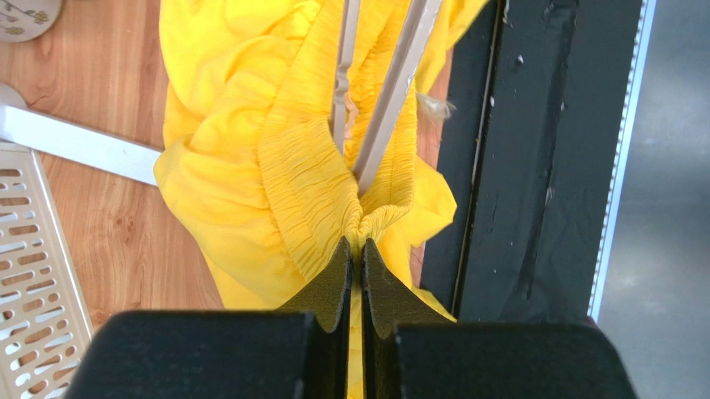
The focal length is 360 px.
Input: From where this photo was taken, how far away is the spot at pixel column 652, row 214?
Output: The depth is 32.2 cm.
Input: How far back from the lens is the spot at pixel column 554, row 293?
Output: Close to 32.6 cm.
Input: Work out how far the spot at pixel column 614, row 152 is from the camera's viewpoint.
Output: Maybe 31.8 cm.
